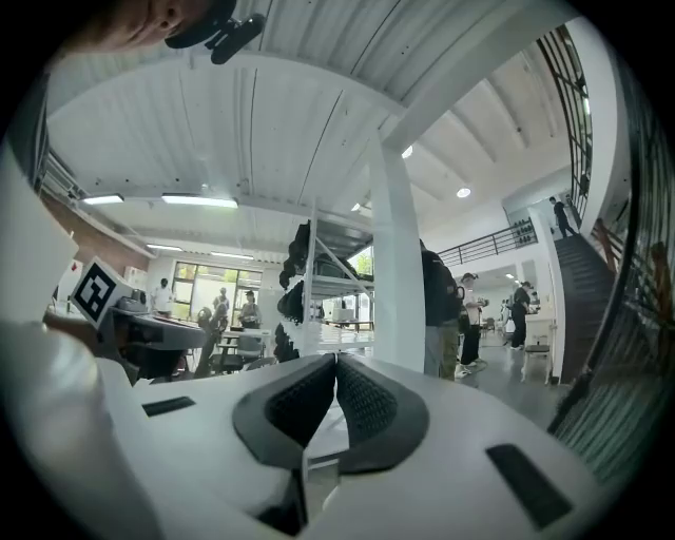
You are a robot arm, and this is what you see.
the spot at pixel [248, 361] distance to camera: 1.93 metres
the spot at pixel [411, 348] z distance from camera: 0.80 metres
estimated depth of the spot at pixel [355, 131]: 1.23 metres
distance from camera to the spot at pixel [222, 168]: 1.51 metres
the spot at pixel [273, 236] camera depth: 3.40 metres
